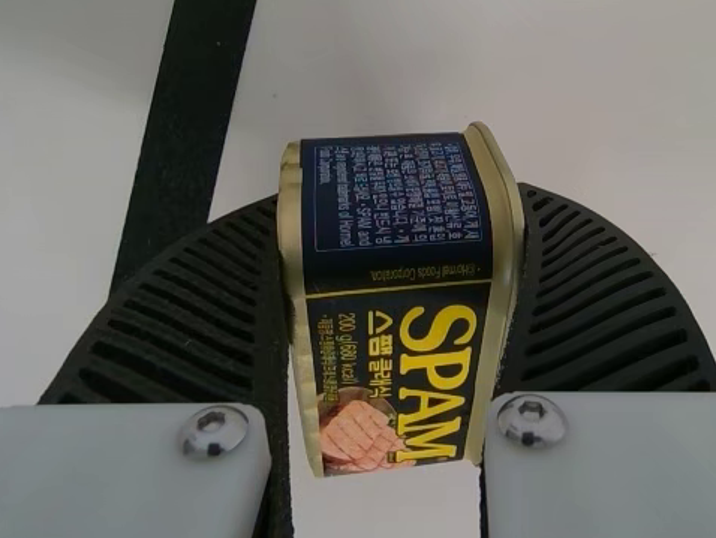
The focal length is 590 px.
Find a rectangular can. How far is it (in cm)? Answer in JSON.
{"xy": [396, 285], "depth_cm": 10.7}
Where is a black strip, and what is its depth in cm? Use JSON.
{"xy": [214, 60], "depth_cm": 19.0}
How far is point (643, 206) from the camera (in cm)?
24.6
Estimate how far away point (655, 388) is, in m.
0.077
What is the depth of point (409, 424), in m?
0.129
